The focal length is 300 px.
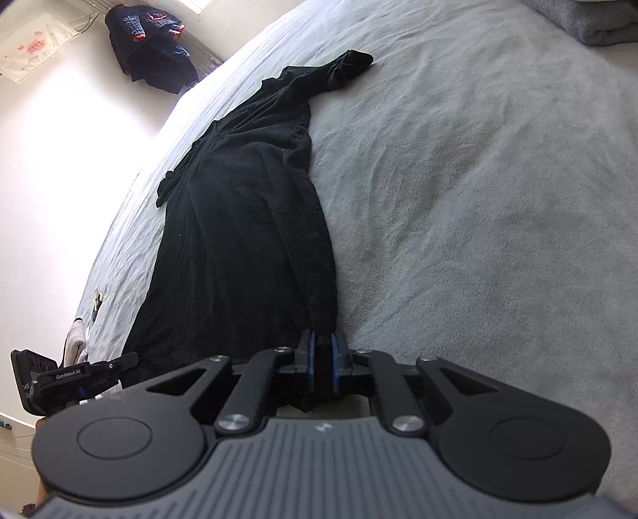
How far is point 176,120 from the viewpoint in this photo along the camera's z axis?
4.066 ft

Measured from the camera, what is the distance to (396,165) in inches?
7.54

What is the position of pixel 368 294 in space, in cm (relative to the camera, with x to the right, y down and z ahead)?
(2.6, 1.7, 16.5)

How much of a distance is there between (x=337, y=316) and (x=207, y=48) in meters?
2.995

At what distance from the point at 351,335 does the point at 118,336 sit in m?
0.499

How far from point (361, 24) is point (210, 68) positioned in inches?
100.47

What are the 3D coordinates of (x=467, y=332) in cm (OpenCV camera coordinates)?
(6.5, 3.0, 12.0)

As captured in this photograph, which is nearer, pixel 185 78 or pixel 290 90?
pixel 290 90

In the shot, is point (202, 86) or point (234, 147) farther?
point (202, 86)

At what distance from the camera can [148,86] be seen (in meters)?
1.964

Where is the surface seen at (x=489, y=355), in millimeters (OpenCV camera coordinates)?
(71, 39, 108)

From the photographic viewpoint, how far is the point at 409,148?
0.191 m

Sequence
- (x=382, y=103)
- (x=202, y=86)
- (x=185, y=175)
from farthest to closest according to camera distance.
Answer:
1. (x=202, y=86)
2. (x=185, y=175)
3. (x=382, y=103)

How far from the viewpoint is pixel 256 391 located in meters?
0.067

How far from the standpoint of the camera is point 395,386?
6.9 centimetres

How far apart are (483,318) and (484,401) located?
0.223 feet

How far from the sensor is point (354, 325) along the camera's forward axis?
0.535 ft

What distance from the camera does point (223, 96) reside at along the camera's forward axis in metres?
0.748

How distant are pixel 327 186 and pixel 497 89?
156 millimetres

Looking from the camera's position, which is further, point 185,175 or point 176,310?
point 185,175

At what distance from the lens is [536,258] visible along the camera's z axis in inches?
4.33

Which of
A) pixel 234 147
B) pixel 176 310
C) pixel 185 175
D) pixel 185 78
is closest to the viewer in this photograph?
pixel 176 310

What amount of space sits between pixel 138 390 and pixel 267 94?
1.712 ft
